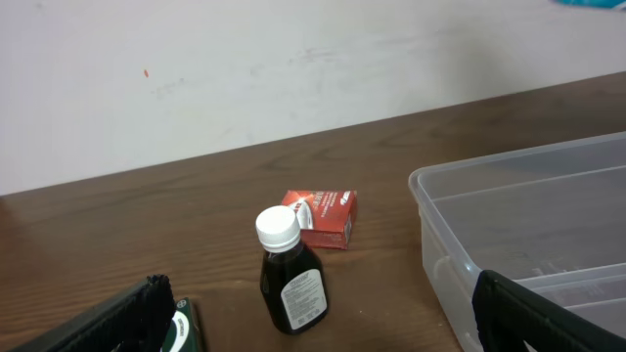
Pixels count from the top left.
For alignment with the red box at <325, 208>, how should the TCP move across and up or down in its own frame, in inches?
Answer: Right by 0.4 inches, down by 4.5 inches
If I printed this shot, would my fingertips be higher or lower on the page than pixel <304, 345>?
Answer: Higher
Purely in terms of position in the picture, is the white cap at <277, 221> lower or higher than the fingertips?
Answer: Higher
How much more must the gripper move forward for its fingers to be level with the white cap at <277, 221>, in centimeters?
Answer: Approx. 11.4 centimeters
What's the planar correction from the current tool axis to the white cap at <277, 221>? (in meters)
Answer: Left by 0.026 meters, down by 0.053 meters
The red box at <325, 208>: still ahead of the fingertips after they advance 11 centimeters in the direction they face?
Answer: Yep
